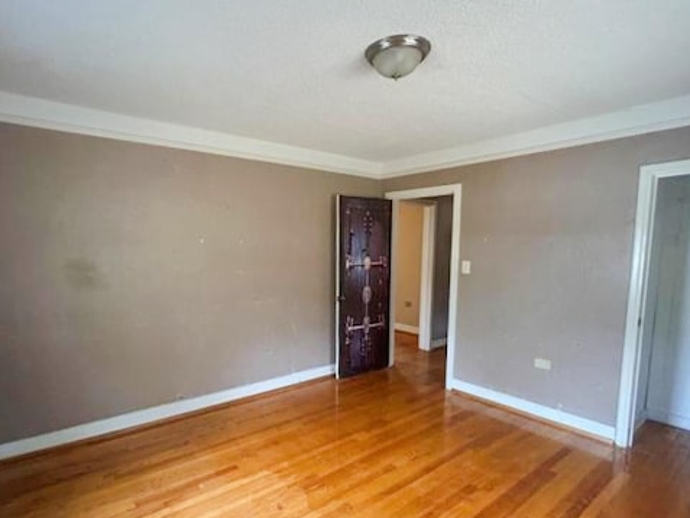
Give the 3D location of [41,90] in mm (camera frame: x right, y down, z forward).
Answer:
(-1855, -1024, 2243)

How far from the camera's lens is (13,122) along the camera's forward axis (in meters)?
2.31

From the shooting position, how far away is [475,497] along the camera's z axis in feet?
7.36

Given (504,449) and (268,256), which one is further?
(268,256)

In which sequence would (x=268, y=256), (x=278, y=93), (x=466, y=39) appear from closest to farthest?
1. (x=466, y=39)
2. (x=278, y=93)
3. (x=268, y=256)

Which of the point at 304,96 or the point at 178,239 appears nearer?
the point at 304,96

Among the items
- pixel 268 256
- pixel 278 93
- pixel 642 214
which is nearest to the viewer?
pixel 278 93

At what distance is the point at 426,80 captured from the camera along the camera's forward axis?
2.33 m

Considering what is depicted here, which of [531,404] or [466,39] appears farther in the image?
[531,404]

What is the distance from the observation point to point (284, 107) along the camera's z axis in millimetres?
2673

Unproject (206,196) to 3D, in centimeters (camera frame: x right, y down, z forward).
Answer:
(-119, -53, 321)

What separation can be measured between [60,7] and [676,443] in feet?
14.9

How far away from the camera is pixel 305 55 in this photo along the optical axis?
1.96 meters

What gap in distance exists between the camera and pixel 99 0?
1.45 m

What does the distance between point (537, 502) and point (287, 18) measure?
276 cm

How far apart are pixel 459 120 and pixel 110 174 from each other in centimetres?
259

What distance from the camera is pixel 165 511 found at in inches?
75.4

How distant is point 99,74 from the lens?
6.78 feet

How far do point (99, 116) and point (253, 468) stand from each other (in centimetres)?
263

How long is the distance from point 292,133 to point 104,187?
5.03 feet

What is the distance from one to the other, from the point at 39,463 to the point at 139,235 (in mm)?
1697

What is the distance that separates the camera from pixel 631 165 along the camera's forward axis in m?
3.04

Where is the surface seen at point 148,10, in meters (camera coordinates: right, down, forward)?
(-0.79, -0.98, 1.54)
